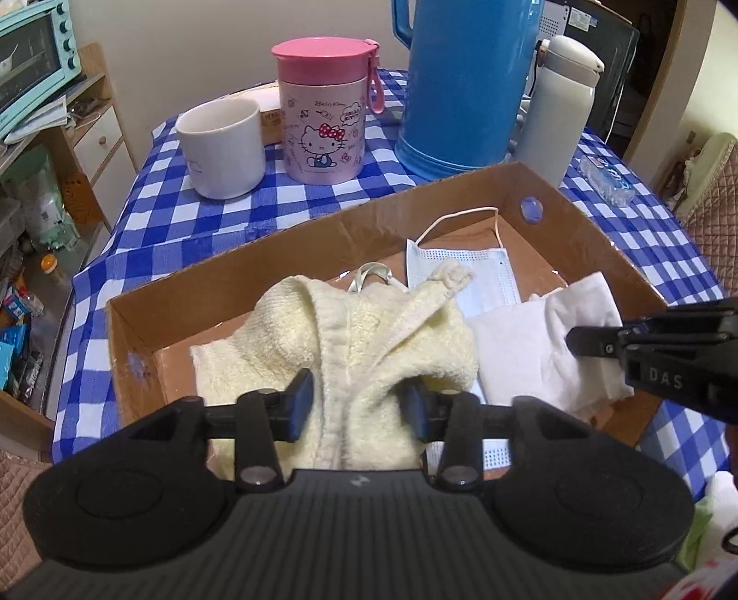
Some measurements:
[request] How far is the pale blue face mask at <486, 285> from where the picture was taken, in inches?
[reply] It's 10 inches away.
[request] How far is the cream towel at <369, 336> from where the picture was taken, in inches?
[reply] It's 6 inches away.
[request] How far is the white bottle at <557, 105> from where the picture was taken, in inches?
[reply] It's 11 inches away.
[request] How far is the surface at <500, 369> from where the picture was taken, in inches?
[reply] It's 8 inches away.
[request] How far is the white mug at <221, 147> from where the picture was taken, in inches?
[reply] It's 10 inches away.
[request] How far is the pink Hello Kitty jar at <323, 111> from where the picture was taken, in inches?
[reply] It's 11 inches away.
